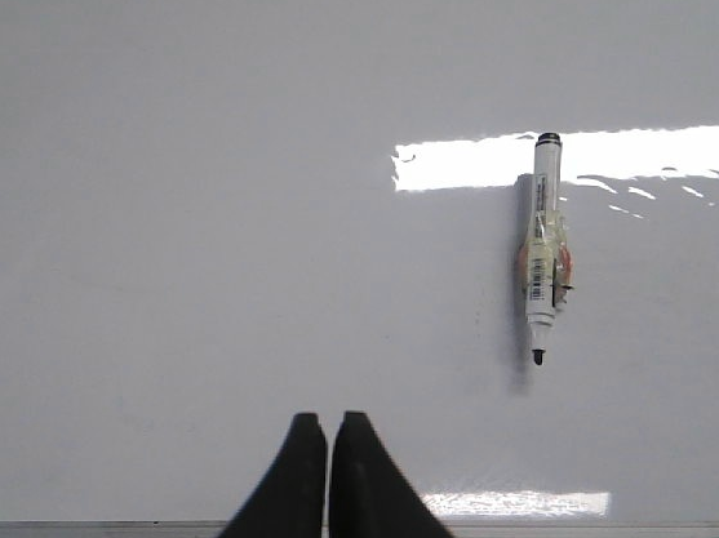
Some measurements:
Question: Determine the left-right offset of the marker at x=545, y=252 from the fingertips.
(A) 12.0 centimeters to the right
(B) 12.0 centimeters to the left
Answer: (A)

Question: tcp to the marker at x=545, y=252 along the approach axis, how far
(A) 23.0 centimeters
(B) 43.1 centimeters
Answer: (A)

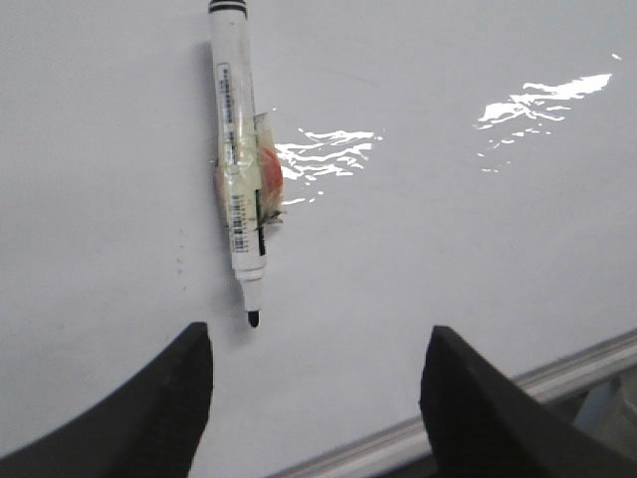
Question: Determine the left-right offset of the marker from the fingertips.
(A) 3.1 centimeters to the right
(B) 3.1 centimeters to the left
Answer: (B)

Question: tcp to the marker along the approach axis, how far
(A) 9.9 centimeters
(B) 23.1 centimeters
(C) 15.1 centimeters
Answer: (A)

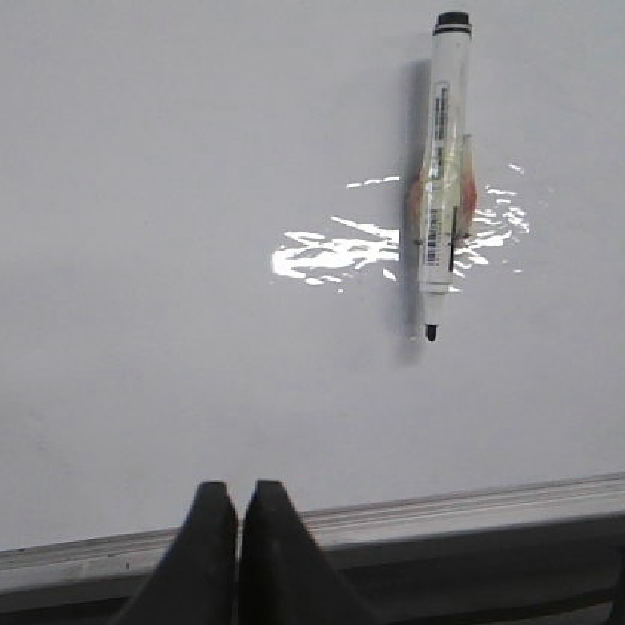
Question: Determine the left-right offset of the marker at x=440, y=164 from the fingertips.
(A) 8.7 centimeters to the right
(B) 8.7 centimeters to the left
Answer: (A)

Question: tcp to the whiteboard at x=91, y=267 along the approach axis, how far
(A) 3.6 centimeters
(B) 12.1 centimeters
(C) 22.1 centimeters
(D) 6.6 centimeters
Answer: (C)

